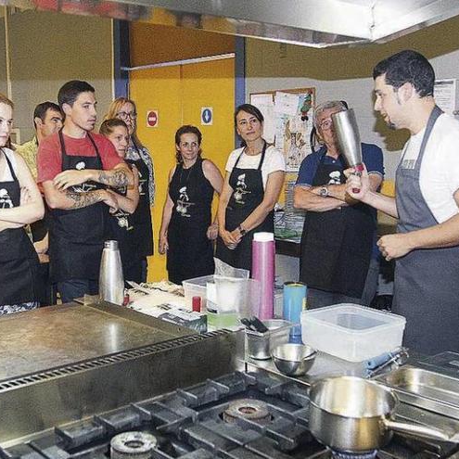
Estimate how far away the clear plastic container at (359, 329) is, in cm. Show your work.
Edges: (300, 323), (402, 340)
True span ≈ 27.3 cm
Span in pixels = sqrt((402 - 300)^2 + (340 - 323)^2) = 103 px
Focal length ≈ 640 px
Depth = focal length * true span / span in pixels = 640 * 27.3 / 103 = 169.6 cm
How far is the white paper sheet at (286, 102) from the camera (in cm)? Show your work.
Edges: (274, 103), (299, 103)
True span ≈ 17.0 cm
Span in pixels = 299 - 274 = 25 px
Depth = focal length * true span / span in pixels = 640 * 17.0 / 25 = 435.2 cm
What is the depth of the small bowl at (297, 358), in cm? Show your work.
Edges: (271, 357), (316, 357)
True span ≈ 10.6 cm
Span in pixels = 316 - 271 = 45 px
Depth = focal length * true span / span in pixels = 640 * 10.6 / 45 = 150.8 cm
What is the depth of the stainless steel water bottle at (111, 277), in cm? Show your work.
Edges: (112, 240), (112, 304)
True span ≈ 20.3 cm
Span in pixels = 304 - 240 = 64 px
Depth = focal length * true span / span in pixels = 640 * 20.3 / 64 = 203.0 cm
